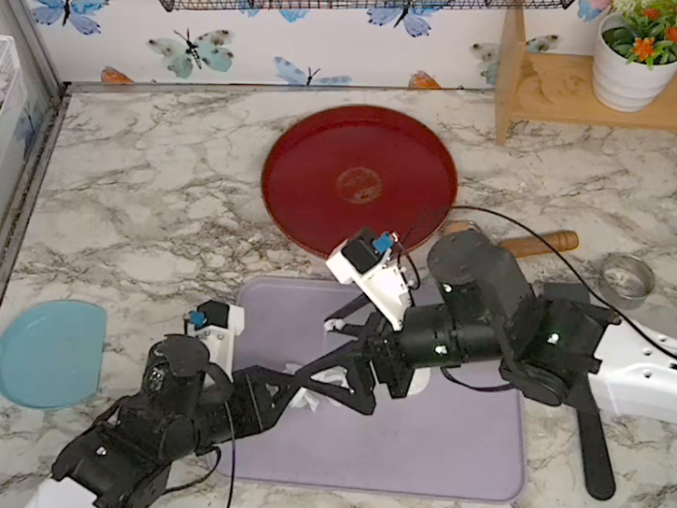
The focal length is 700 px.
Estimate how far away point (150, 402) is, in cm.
63.4
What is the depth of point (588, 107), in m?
1.114
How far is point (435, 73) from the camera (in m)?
1.245
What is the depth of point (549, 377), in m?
0.566
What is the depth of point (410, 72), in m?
1.249
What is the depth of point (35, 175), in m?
1.175
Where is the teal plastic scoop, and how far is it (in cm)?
(47, 353), 92.6 cm
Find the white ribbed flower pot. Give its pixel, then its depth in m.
(621, 85), 1.059 m
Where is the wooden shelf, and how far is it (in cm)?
(558, 91), 113.0 cm
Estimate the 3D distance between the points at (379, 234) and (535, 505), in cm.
41.7
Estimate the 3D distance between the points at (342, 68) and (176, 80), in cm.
30.1
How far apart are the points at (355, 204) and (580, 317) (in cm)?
53.1
